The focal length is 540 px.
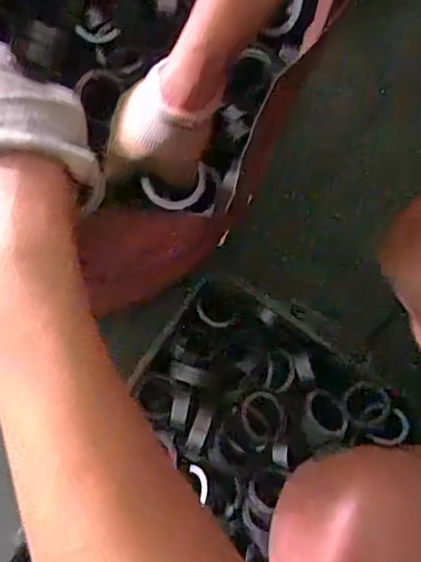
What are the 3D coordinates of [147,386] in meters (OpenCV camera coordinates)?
(-0.069, 0.109, 0.599)

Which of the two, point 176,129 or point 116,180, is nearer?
point 176,129

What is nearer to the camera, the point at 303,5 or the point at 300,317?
the point at 303,5

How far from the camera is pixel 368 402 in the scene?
0.627m

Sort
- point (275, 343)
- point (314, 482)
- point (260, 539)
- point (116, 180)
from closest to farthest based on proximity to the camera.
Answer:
point (314, 482) → point (116, 180) → point (260, 539) → point (275, 343)

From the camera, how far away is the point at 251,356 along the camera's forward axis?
2.065 feet

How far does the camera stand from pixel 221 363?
0.623 meters

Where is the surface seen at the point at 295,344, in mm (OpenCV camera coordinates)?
(94, 67, 636)

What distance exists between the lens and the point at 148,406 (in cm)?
59.7

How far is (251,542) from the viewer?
1.870 ft

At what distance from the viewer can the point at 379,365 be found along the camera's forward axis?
0.632 meters

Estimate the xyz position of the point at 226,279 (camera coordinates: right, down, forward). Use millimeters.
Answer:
(17, -5, 628)

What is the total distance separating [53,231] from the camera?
214mm

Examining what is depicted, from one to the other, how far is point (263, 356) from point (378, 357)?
128mm

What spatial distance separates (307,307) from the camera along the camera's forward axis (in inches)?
25.03

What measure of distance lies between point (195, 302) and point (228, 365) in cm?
7.9

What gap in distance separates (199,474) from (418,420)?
241 millimetres

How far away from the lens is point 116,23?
1.603 ft

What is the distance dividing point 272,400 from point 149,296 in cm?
17.8

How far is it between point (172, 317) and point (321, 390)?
18.3cm

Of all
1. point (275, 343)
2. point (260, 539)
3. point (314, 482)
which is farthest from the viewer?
point (275, 343)

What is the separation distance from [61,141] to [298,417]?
1.551 ft

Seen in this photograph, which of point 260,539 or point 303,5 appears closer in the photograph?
point 303,5
